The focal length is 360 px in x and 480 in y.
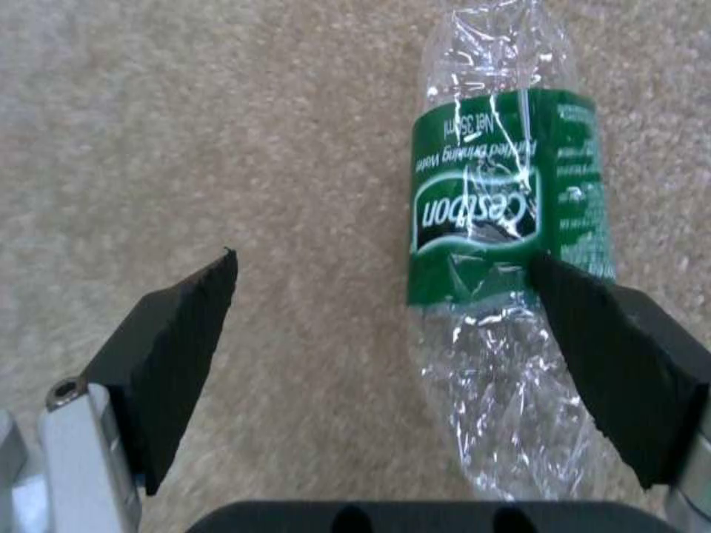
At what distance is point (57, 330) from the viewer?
212 millimetres

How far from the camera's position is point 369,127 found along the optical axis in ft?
0.62

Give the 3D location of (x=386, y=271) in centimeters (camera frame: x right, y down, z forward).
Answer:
(1.5, 0.2, 17.5)

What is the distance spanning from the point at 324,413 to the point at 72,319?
0.16m

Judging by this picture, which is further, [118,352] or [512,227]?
[512,227]

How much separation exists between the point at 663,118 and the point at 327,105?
0.16 meters

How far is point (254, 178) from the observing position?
0.654 ft

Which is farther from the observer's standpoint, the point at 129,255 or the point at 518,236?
the point at 129,255

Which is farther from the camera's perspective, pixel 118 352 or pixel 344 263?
pixel 344 263

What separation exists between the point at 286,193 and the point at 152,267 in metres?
0.09

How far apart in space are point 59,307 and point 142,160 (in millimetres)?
83

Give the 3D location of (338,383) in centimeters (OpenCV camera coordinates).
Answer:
(-0.9, 4.2, 17.1)

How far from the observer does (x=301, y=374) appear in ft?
0.58

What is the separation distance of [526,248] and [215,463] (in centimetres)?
16.1

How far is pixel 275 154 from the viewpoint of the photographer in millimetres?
199

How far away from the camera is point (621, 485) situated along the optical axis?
0.453 ft

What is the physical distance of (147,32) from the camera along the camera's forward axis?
23.4cm

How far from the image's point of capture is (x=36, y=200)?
232 millimetres

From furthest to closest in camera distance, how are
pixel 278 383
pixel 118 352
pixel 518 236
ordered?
pixel 278 383 > pixel 518 236 > pixel 118 352

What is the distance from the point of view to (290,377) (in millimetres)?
177

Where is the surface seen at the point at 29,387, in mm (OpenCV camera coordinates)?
(-193, 53, 210)

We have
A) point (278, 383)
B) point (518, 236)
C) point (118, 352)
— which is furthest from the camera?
point (278, 383)

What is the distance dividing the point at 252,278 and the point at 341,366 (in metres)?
0.06
